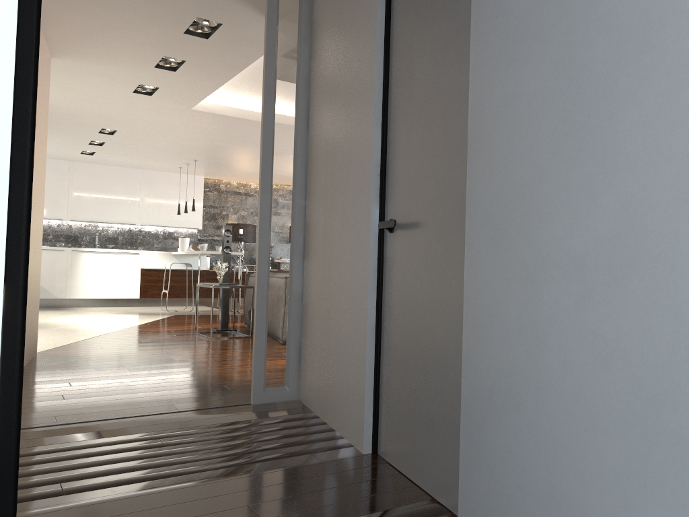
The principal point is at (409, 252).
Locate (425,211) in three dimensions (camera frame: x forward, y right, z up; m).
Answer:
(2.18, 0.06, 0.15)

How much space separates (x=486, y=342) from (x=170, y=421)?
218 cm

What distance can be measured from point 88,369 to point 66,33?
2.53 m

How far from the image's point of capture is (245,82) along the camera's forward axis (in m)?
6.16

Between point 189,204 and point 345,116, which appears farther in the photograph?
point 189,204

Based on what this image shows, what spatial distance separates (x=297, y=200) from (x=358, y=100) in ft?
3.16

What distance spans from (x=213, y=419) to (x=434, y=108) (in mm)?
1944

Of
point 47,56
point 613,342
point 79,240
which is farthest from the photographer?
point 79,240

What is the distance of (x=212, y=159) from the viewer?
9.67m

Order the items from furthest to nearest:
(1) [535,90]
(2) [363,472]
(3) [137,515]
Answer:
(2) [363,472], (3) [137,515], (1) [535,90]

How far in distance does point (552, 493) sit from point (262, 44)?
14.1ft

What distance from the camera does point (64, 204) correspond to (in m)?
10.1

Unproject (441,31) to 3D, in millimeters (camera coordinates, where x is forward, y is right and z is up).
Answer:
(2122, 116, 793)

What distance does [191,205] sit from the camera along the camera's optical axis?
11.4m

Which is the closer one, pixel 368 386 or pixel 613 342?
pixel 613 342

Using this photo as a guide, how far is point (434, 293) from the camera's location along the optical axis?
6.87ft

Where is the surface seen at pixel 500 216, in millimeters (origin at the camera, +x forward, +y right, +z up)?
(1309, 201, 80)

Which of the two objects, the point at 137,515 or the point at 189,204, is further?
the point at 189,204

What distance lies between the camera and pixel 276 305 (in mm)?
3441

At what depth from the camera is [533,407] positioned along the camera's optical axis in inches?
46.3

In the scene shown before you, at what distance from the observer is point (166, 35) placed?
176 inches

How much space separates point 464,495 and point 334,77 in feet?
7.61

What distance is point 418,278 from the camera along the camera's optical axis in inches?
87.0
